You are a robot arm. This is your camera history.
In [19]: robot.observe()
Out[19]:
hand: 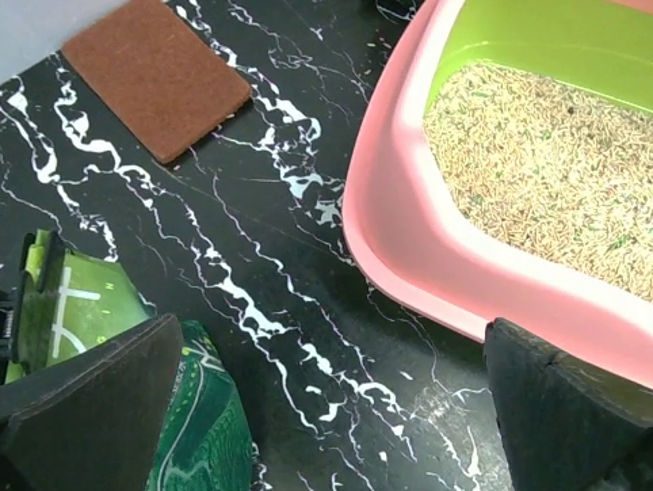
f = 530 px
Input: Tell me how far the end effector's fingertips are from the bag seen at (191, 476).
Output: 18.5 centimetres
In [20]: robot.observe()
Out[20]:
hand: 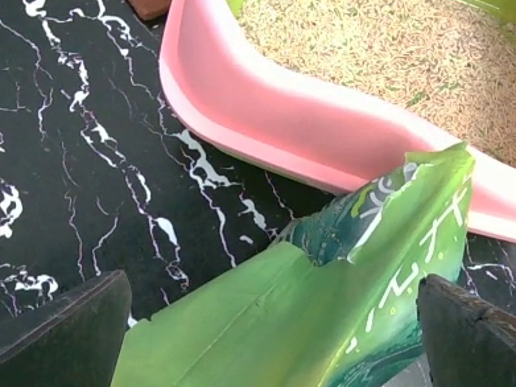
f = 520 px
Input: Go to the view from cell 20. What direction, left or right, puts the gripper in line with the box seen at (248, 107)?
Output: left
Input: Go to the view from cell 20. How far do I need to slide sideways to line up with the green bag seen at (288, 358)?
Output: right 0.7 centimetres
